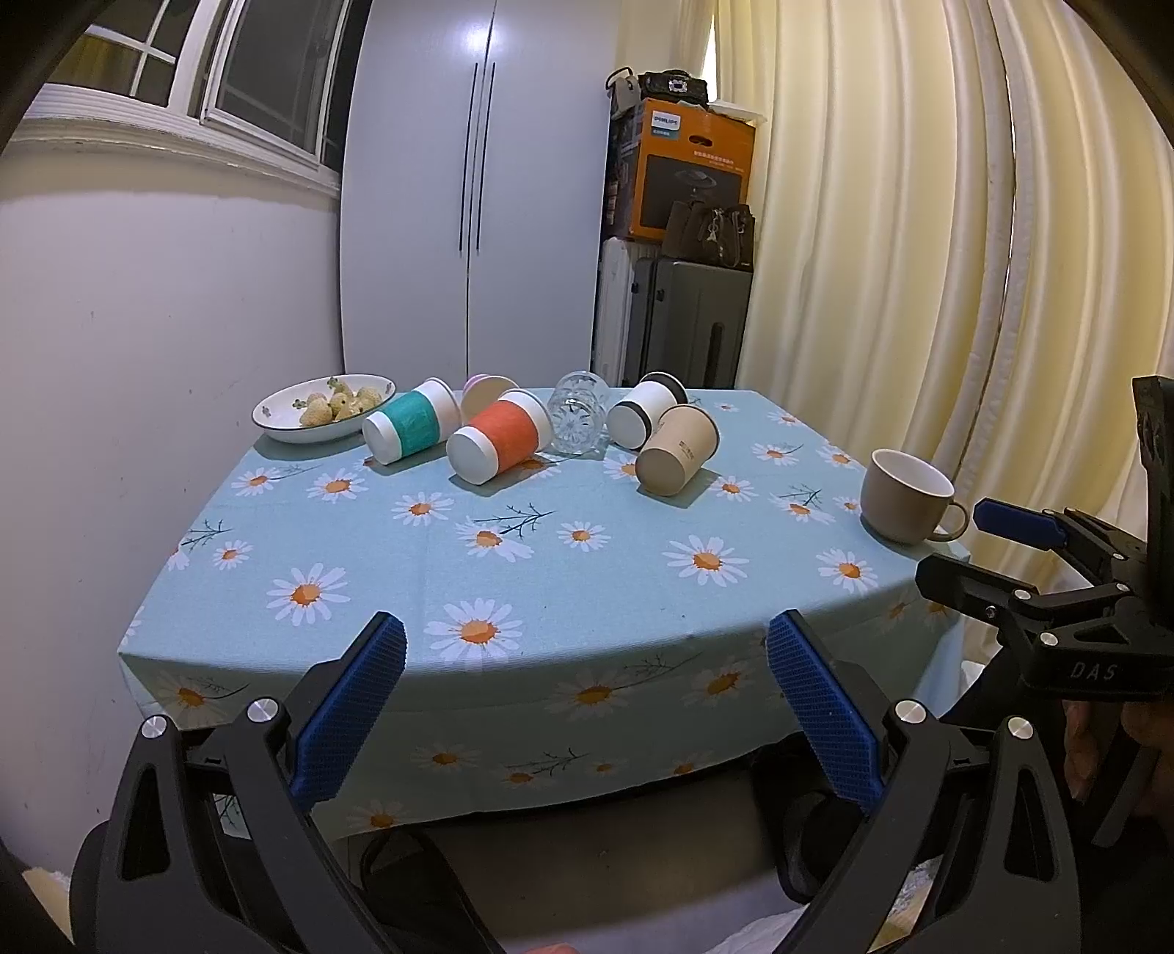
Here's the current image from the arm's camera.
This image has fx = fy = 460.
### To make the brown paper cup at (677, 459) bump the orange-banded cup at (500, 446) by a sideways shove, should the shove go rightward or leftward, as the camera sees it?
leftward

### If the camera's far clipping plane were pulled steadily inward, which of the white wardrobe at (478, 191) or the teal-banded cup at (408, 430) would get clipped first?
the white wardrobe

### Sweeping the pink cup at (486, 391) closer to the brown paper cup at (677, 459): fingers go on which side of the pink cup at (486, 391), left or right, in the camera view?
left

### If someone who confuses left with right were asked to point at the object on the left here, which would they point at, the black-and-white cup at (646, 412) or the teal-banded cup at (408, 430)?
the black-and-white cup

